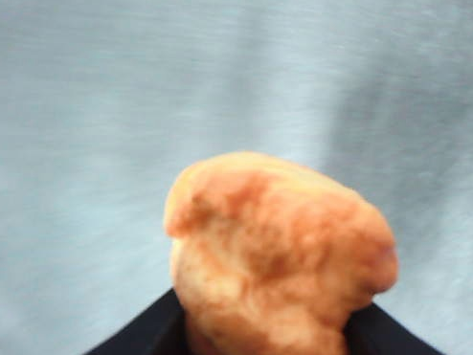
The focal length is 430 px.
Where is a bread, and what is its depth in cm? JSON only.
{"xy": [277, 272], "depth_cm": 8.1}
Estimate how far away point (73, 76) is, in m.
0.242
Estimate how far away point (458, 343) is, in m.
0.200
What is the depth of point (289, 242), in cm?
8.1
